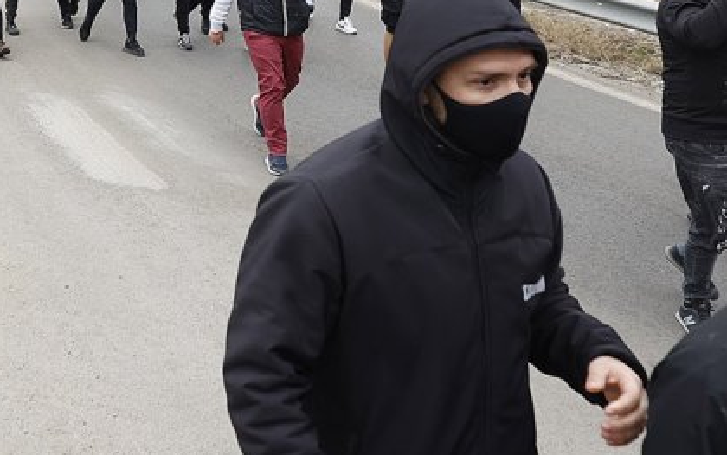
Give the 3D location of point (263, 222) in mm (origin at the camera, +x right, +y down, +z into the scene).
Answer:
(-197, -11, 2488)

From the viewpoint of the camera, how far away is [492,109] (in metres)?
2.46

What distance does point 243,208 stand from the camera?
7.66 metres

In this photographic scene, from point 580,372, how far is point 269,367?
27.0 inches

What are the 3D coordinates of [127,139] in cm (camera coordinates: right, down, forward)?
(-174, -65, 922)

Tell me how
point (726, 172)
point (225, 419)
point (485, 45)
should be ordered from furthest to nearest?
1. point (726, 172)
2. point (225, 419)
3. point (485, 45)

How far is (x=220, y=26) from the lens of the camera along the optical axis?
9.60 metres

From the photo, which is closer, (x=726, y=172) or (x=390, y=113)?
(x=390, y=113)

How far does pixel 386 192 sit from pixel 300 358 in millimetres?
360

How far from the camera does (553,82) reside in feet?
34.9

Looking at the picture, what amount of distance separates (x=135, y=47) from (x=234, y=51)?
99cm

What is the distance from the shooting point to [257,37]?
8.87 metres

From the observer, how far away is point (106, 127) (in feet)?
31.4

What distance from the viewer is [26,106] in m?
10.2

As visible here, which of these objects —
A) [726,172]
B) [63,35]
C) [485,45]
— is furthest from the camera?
[63,35]

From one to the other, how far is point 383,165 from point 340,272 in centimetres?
23

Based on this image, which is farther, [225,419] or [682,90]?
[682,90]

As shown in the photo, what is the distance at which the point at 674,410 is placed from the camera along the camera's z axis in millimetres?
2096

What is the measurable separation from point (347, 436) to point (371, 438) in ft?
0.19

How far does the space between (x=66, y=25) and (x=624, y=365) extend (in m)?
12.4

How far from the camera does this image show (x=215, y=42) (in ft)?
31.1

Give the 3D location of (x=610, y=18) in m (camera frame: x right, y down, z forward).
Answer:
(2.16, -1.85, 11.21)

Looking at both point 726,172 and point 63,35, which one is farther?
point 63,35
